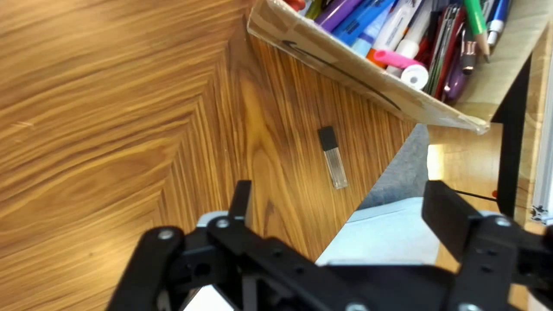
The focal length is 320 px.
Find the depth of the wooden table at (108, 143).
about 29.8 cm
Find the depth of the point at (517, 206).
about 72.6 cm
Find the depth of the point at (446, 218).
about 13.8 cm
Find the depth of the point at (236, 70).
about 30.6 cm
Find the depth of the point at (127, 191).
about 31.1 cm
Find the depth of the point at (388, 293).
about 8.4 cm
